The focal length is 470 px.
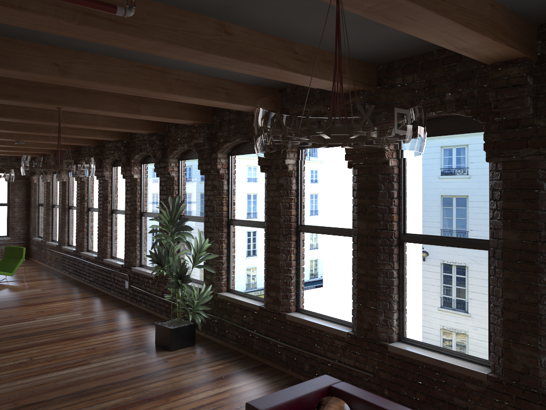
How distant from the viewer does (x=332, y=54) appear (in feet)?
13.8

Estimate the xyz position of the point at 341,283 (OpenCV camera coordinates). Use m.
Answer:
(0.76, 1.10, 5.22)

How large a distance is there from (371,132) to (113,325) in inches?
269

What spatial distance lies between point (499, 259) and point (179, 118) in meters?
4.41

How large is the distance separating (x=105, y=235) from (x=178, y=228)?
4.54m

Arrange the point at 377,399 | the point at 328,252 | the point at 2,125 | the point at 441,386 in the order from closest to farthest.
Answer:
the point at 377,399 → the point at 441,386 → the point at 328,252 → the point at 2,125

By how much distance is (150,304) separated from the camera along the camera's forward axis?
8401 mm

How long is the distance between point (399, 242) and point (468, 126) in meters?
1.28

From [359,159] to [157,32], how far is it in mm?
1604

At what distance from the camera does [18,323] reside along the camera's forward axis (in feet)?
25.0

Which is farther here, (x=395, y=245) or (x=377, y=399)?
(x=395, y=245)

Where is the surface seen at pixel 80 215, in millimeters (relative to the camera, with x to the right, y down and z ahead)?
(-4631, 774, 11348)

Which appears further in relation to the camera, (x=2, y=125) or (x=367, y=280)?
(x=2, y=125)

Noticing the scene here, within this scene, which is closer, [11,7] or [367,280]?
[11,7]

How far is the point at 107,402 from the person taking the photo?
4791 mm

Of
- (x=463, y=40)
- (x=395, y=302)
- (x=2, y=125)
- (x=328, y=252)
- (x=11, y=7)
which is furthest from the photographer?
(x=2, y=125)

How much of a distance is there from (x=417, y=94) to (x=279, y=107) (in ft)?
8.83

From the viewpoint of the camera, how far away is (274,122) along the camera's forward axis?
1.98 metres

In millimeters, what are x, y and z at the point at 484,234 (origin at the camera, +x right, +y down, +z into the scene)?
(1808, 439, 4029)

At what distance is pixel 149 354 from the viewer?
6.21 m

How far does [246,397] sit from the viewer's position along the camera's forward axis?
492cm

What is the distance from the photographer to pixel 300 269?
225 inches

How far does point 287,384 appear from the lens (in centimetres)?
527
